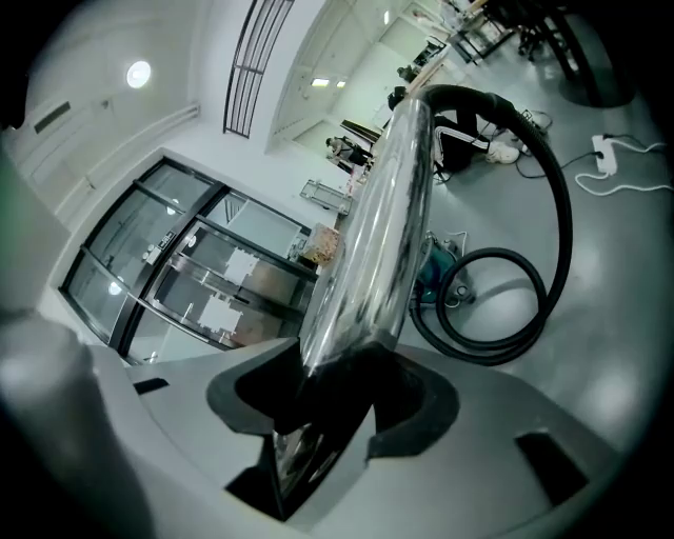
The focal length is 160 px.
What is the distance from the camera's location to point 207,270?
7.104 feet

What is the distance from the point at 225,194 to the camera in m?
2.85

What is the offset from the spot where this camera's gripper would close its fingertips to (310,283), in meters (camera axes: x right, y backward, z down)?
(-0.404, -2.854, 0.325)

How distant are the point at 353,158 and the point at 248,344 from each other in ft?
17.77

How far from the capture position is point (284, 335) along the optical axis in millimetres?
2404

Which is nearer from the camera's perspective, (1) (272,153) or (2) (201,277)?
(2) (201,277)

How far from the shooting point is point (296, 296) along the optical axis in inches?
107.82

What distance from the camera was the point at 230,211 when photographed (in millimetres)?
2789

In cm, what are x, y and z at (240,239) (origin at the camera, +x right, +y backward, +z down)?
(-159.7, -255.4, -42.2)

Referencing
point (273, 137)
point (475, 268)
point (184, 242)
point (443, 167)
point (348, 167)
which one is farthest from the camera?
point (348, 167)

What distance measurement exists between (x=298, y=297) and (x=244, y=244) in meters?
1.33

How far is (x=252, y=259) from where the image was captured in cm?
259.8

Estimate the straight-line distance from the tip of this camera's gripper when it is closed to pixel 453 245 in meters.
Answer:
0.92

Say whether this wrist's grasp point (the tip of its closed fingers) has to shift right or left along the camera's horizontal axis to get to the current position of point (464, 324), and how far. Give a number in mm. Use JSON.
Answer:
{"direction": "right", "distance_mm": 593}

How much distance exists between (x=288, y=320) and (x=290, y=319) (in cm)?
4.1

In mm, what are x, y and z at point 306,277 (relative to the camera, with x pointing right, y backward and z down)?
(-470, -2961, 259)

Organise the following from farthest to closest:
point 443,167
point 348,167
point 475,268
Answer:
point 348,167 → point 443,167 → point 475,268

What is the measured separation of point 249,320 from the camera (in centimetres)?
222.3

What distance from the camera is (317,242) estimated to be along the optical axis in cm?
275.9

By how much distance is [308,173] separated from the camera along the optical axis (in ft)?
11.78

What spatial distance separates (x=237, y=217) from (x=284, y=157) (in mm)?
1997

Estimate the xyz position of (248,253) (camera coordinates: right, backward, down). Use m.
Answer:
(-1.466, -2.596, -0.182)

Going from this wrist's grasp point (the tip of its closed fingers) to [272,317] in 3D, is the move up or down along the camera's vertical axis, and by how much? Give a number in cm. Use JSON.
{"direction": "down", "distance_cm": 81.8}

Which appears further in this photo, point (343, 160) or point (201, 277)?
point (343, 160)

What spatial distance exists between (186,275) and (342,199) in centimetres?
337.2

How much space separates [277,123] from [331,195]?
2107mm
